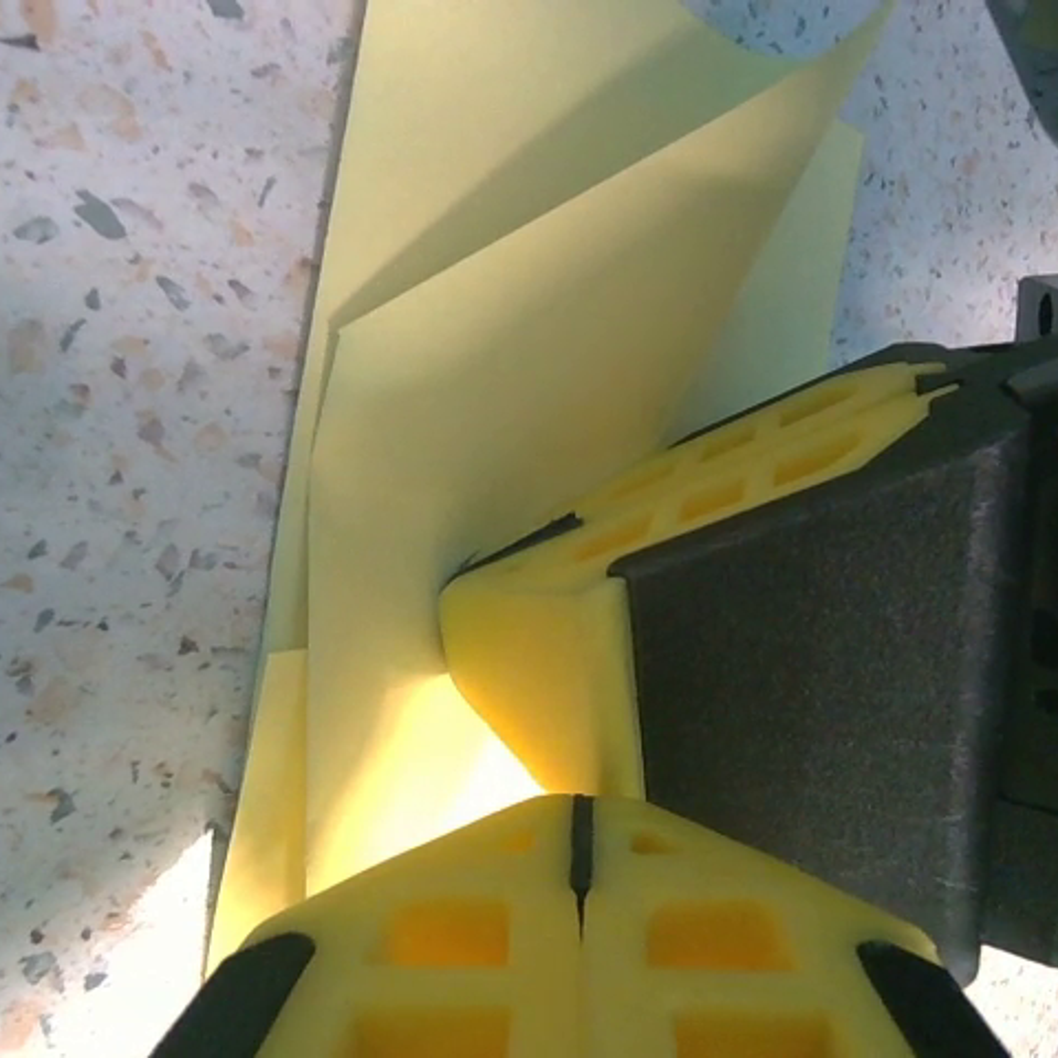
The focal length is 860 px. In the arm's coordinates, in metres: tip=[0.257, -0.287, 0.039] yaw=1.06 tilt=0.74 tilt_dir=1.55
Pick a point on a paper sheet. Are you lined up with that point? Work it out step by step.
Paper sheet: at (567, 177)
Where the gripper would land, going straight down: (441, 752)
Error right in the image ≈ 0.020 m
Error up in the image ≈ 0.078 m
Image right, in the arm's axes = (cos(yaw), sin(yaw)) = (cos(1.06), sin(1.06)) = (0.489, 0.872)
Image up, in the arm's axes = (-sin(yaw), cos(yaw)) = (-0.872, 0.489)
Move = error right × image right + error up × image up = 0.020 × (0.489, 0.872) + 0.078 × (-0.872, 0.489) = (-0.058, 0.056) m
Goal = tip + move = (0.257, -0.287) + (-0.058, 0.056) = (0.199, -0.231) m
Distance to move = √((-0.058)² + 0.056²) = 0.081 m
Lined up (within 0.02 m)? 0.081 ≥ 0.02, so no
